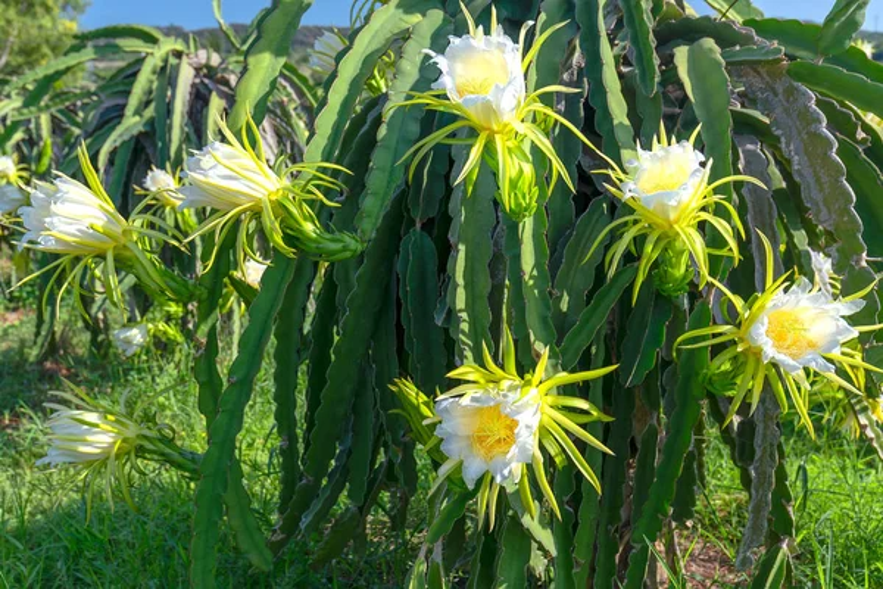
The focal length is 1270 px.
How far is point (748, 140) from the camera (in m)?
2.107
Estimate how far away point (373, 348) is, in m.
2.215
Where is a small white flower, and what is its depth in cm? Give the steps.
Position in the image: (802, 329)
Edge pixels: (751, 343), (863, 305)
Apparent size = √((863 − 751)² + (343 − 305)²) = 118 px
True size ≈ 16.3 cm
Distance from the camera = focal length × true size / apparent size = 1270 × 16.3 / 118 = 175.4 cm
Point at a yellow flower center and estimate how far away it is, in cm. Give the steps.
Position in the image: (792, 332)
Edge pixels: (773, 311), (810, 352)
Apparent size = √((810 − 773)² + (352 − 311)²) = 55 px
True size ≈ 7.6 cm
Distance from the camera = focal length × true size / apparent size = 1270 × 7.6 / 55 = 175.5 cm
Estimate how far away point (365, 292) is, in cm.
211.7
